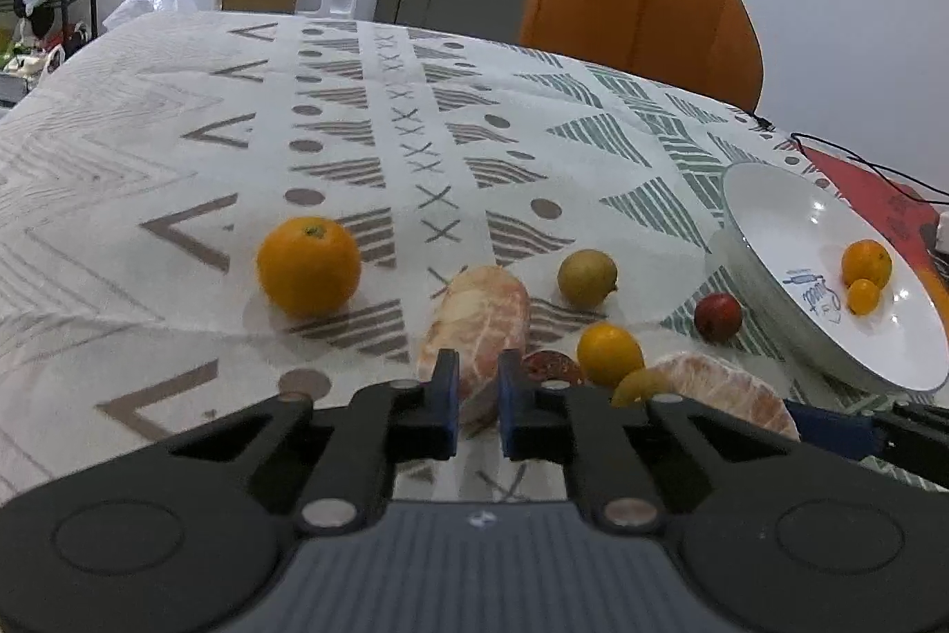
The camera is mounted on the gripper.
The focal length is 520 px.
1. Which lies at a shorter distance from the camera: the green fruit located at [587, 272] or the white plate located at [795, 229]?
the green fruit
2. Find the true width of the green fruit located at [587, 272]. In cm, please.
about 3 centimeters
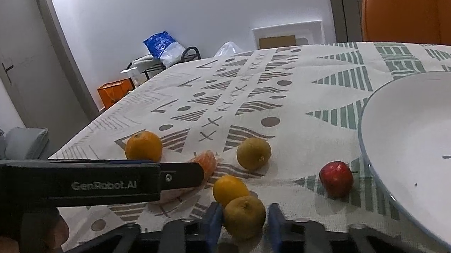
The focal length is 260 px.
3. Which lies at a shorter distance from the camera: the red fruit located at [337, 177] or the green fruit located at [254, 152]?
the red fruit
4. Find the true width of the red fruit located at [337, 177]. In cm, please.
about 2 centimeters
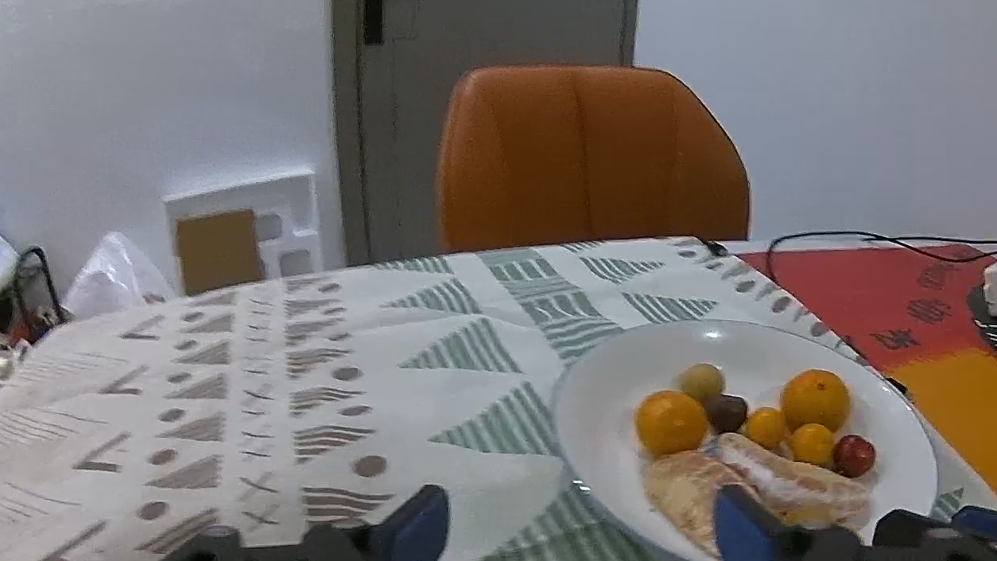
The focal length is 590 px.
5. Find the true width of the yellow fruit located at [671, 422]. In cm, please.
about 4 centimeters
